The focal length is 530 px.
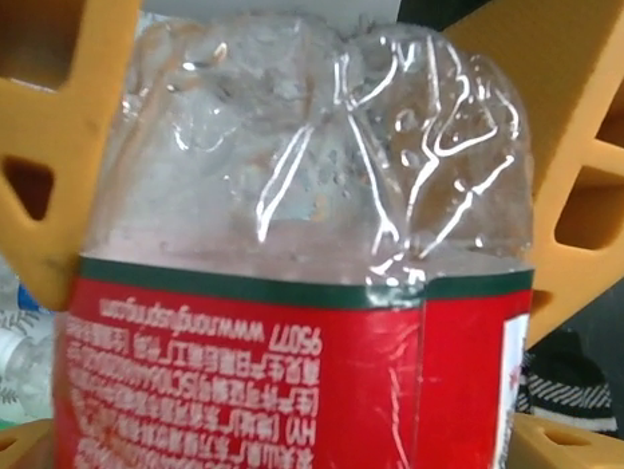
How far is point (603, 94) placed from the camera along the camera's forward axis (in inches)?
2.52

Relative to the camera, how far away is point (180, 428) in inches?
2.07

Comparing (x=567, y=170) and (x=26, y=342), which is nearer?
(x=567, y=170)

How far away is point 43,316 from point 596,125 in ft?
1.351

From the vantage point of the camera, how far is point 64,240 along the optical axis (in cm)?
5.2

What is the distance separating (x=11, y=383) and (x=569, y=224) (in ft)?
1.316

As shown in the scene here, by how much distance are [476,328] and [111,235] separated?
0.041 m

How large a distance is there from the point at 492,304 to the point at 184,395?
0.111 feet

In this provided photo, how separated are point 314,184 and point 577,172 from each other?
1.32 inches

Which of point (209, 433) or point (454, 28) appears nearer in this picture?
point (209, 433)

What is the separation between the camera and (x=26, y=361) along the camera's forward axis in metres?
0.345

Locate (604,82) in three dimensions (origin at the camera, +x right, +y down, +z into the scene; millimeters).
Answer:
(34, -17, 64)

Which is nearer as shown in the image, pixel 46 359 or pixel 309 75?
pixel 309 75

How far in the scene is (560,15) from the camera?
0.073m

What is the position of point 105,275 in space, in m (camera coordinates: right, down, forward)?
(-0.022, 0.004, 0.055)

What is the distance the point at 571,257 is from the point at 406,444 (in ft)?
0.114

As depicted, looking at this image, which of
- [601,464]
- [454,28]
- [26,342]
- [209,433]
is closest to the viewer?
[209,433]

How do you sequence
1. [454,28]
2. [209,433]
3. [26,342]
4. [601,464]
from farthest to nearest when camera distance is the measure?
[26,342] → [454,28] → [601,464] → [209,433]

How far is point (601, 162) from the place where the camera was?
0.219ft

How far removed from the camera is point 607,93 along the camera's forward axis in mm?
64

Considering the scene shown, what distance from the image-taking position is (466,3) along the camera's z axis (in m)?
0.099

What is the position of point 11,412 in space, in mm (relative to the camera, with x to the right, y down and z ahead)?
(-215, 127, 355)

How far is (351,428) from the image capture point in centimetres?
5.3
